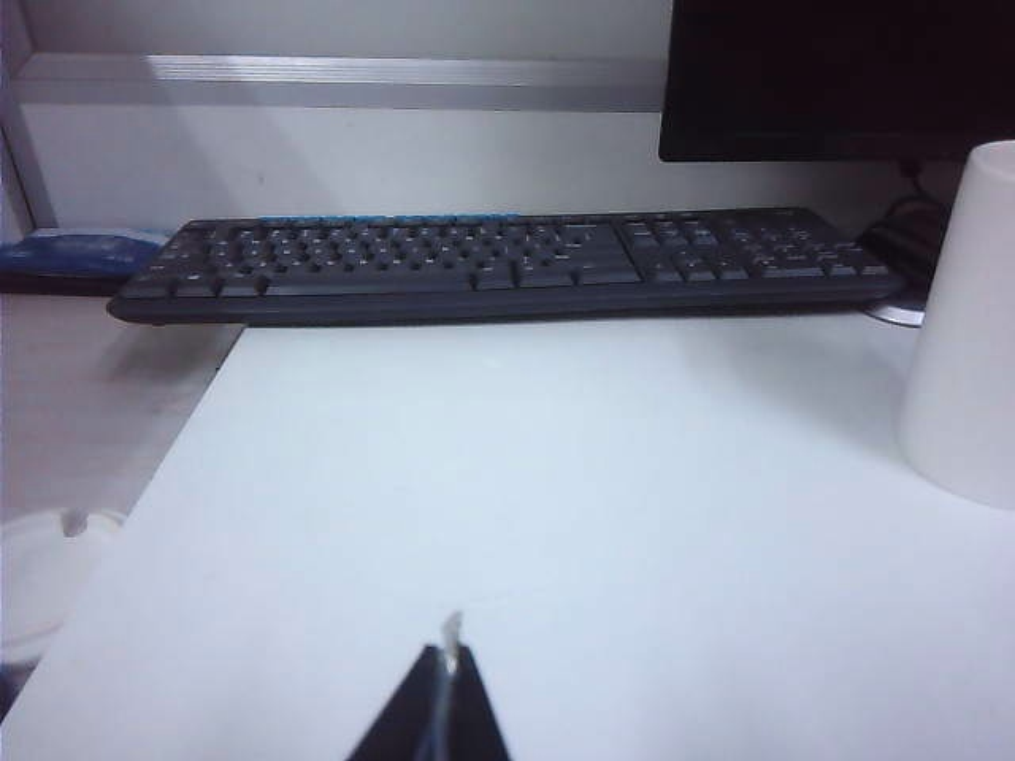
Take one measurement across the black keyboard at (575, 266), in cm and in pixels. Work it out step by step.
True span: about 43.3 cm
Opposite edges: (136, 275), (878, 260)
Span in pixels = sqrt((878 - 136)^2 + (275 - 260)^2) = 742 px
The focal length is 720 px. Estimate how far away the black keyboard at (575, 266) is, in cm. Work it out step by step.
Depth = focal length * true span / span in pixels = 720 * 43.3 / 742 = 42.0 cm
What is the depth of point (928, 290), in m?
0.435
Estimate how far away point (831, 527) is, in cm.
27.7
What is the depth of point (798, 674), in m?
0.222
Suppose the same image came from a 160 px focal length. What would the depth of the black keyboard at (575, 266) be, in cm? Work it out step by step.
Depth = focal length * true span / span in pixels = 160 * 43.3 / 742 = 9.3 cm
